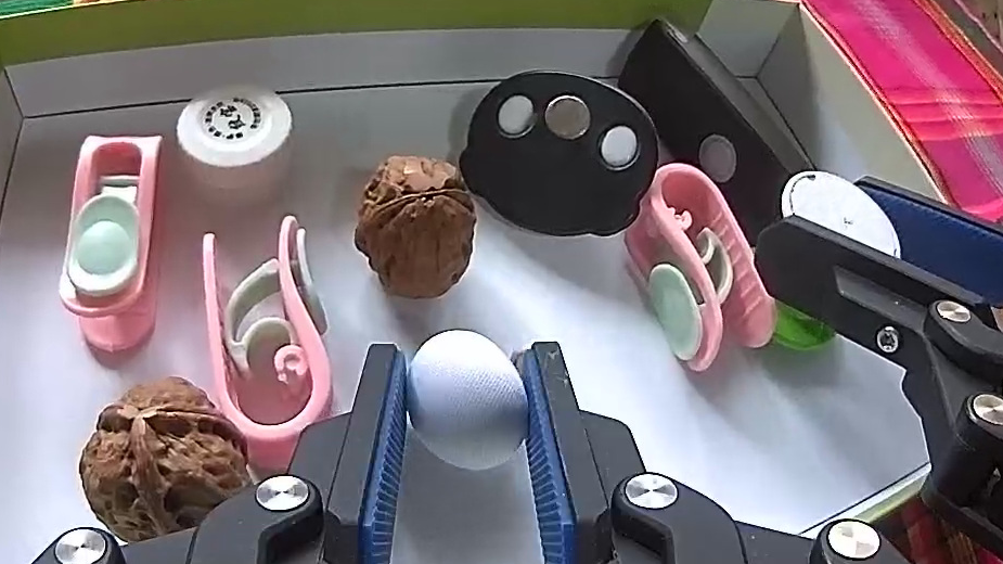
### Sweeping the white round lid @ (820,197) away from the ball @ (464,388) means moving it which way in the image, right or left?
right

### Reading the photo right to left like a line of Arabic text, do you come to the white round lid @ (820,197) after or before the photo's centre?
before

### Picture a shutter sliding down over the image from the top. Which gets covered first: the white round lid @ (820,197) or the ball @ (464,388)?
the white round lid

